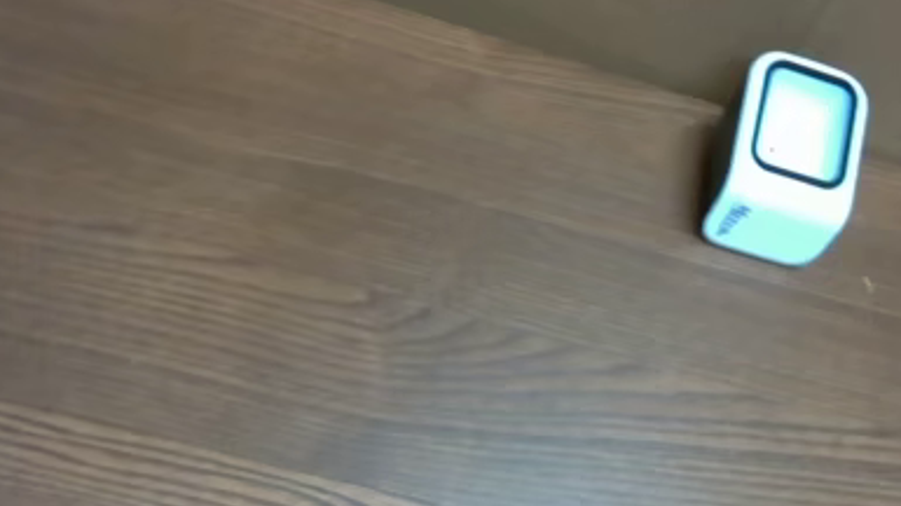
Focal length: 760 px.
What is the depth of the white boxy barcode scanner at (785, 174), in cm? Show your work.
Actual size ≈ 13.9 cm
Edge pixels: (763, 256), (816, 61)
Apparent size = √((816 − 763)² + (256 − 61)²) = 202 px
Distance = focal length × actual size ÷ apparent size = 760 × 13.9 ÷ 202 = 52.3 cm
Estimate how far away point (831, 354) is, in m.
0.539
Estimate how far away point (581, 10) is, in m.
0.590
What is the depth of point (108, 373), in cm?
42.2
